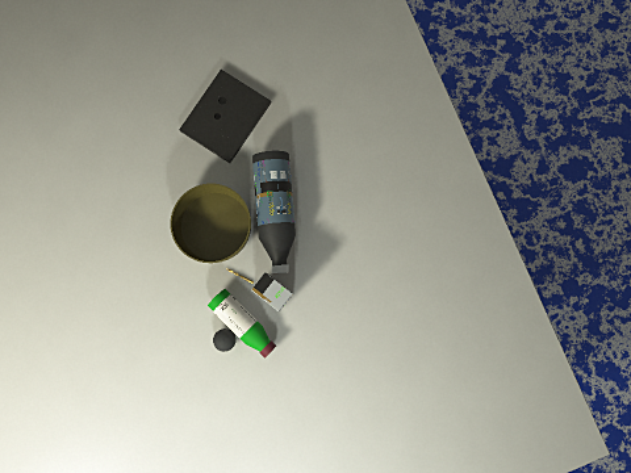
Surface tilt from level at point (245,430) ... 0 degrees
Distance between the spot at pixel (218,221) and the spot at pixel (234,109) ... 0.208 metres
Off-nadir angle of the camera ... 6 degrees
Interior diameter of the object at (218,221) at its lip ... 0.134 metres
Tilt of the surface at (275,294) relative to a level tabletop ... 0 degrees
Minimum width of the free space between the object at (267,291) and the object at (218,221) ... 0.060 metres
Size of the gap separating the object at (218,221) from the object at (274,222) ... 0.011 metres
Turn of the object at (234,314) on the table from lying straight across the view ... 45 degrees
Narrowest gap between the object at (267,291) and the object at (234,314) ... 0.034 metres
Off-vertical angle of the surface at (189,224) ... 89 degrees
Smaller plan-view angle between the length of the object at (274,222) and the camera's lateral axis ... 85 degrees
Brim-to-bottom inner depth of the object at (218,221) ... 0.053 metres
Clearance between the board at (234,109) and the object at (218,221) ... 0.054 metres
